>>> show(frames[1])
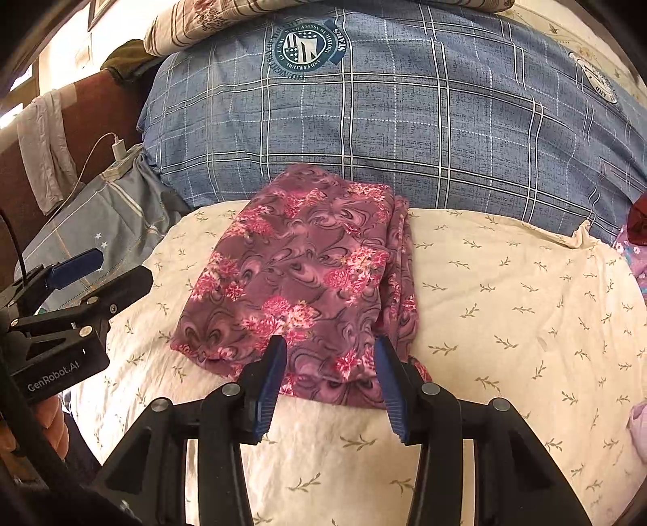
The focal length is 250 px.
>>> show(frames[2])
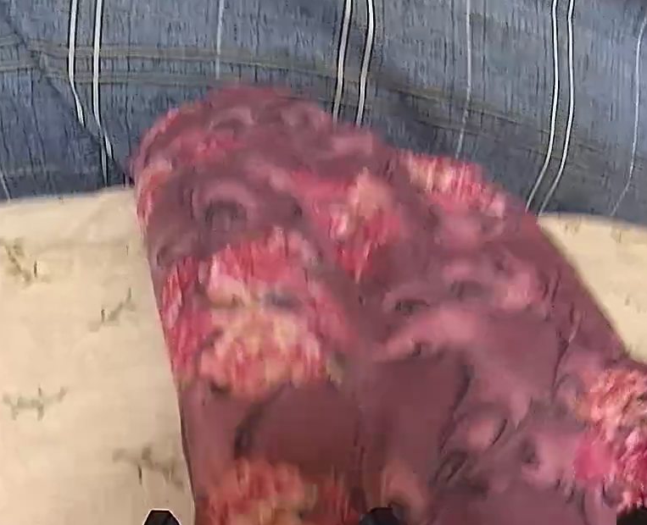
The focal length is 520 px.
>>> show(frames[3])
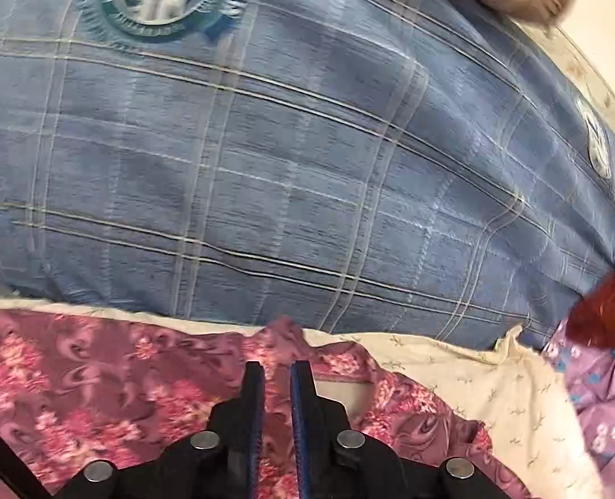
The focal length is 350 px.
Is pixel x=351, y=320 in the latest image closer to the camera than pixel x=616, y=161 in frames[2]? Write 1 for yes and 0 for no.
1
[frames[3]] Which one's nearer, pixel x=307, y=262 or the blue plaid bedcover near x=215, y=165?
blue plaid bedcover near x=215, y=165
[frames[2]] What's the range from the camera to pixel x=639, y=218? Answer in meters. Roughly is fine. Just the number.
0.48
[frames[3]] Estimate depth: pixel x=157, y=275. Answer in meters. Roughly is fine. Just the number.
0.31
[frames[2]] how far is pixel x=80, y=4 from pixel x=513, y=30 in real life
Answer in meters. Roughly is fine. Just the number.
0.31
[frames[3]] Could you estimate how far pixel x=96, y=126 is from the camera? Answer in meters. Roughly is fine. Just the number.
0.24
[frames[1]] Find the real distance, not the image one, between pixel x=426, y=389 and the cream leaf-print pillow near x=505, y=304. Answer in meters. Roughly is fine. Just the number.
0.21
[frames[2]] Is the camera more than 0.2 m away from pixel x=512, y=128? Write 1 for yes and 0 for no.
1
